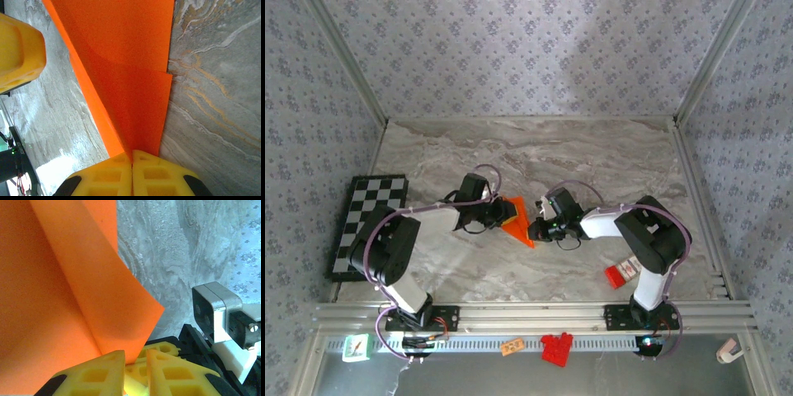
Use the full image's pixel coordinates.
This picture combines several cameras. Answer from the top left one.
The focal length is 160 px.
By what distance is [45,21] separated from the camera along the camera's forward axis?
178 millimetres

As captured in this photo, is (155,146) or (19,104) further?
(19,104)

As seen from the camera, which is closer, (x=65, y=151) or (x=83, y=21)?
(x=83, y=21)

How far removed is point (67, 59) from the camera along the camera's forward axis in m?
0.15

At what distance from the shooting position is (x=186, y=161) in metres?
0.07

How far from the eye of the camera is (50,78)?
0.605ft

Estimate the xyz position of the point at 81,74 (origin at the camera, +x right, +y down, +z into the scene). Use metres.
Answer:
(-0.041, -0.019, 0.131)

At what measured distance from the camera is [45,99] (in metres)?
0.20

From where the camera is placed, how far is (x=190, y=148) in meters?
0.07

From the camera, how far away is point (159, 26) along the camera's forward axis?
7.4 centimetres

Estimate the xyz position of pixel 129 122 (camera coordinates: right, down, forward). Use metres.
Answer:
(-0.001, 0.013, 0.091)

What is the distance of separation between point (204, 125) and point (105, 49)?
0.07 metres

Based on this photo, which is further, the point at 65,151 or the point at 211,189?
the point at 65,151

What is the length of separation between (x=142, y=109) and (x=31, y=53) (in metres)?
0.06

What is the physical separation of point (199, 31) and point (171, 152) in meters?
0.06

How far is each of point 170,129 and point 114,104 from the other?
36mm

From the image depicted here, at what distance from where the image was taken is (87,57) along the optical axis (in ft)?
0.33

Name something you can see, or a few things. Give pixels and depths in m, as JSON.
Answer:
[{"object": "folded paper", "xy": [130, 81], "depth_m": 0.087}]
